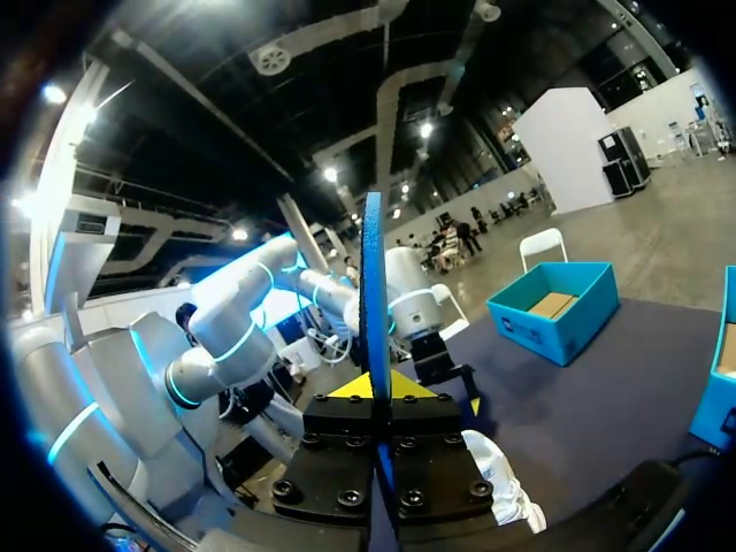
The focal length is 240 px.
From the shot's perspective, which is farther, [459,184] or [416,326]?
[459,184]

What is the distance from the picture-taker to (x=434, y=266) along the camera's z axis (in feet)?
21.904

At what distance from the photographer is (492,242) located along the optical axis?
598.7cm

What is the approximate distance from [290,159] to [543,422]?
630.2 cm

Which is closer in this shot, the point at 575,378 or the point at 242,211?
the point at 575,378

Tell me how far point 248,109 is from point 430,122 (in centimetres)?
496.6

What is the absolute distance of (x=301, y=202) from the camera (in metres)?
6.292

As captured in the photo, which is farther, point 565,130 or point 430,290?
point 565,130

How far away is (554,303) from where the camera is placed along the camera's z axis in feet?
2.387

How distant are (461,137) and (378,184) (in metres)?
3.047

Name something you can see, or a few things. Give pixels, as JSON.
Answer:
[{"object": "insole", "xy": [373, 298]}]

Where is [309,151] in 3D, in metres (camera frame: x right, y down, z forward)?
(-1.827, -3.243, 5.140)

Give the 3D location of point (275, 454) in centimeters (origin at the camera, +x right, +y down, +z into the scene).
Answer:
(-81.4, 128.7, 133.9)

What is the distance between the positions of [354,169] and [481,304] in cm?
531.7

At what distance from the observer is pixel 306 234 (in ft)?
19.354

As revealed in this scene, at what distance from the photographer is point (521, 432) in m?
0.377

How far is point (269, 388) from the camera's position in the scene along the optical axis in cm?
152.1

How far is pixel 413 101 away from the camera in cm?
493.2
